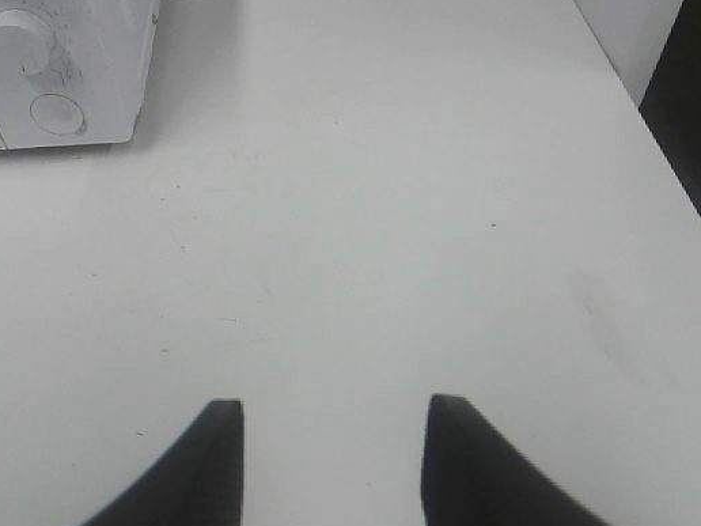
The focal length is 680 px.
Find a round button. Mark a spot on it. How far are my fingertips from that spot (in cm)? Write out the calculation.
Where the fingertips would meet: at (334, 449), depth ≈ 12.0 cm
Round button: at (56, 113), depth ≈ 48.7 cm
Forward = object depth − fingertip depth = 48.7 − 12.0 = 36.7 cm
Right of the fingertips ≈ -19.7 cm
Down from the fingertips ≈ -14.5 cm
Distance = √(forward² + right² + down²) = √(36.7² + (-19.7)² + (-14.5)²) = 44.1 cm
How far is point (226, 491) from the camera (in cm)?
10.0
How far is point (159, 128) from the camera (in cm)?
55.5
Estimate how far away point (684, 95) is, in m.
1.849
